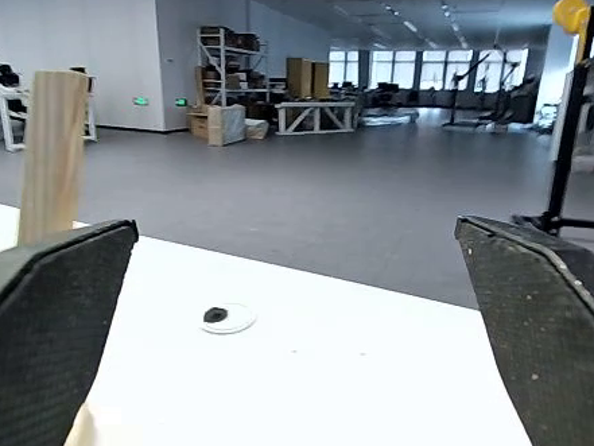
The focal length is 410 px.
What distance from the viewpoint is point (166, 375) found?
343mm

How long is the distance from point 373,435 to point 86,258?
0.902 ft

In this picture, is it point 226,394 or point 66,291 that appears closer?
point 66,291

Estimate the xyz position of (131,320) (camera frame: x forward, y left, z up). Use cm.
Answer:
(41.6, 16.8, -9.8)

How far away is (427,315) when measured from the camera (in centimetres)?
44.3

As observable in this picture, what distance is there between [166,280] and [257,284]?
4.41 inches

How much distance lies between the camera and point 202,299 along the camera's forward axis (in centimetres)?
45.8

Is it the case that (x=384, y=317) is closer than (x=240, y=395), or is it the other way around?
(x=240, y=395)

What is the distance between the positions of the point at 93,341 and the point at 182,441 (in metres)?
0.242

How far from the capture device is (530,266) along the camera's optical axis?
0.073m

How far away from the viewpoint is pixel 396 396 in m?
0.329

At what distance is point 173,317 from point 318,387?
174 mm

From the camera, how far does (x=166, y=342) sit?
382mm

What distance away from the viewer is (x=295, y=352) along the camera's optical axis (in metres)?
0.376

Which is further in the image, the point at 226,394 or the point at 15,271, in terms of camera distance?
the point at 226,394

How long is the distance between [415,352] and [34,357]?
365 millimetres

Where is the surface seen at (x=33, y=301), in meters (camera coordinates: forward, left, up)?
(0.062, 0.040, -0.012)

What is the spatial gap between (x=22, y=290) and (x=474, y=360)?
38.9 cm

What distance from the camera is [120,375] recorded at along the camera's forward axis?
1.119ft

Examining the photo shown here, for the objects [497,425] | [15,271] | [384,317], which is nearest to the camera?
[15,271]

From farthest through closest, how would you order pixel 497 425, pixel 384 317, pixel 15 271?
pixel 384 317 → pixel 497 425 → pixel 15 271

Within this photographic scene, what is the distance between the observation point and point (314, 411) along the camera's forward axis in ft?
1.026

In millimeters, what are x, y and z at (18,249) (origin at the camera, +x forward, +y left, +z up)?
(68, 47, -4)
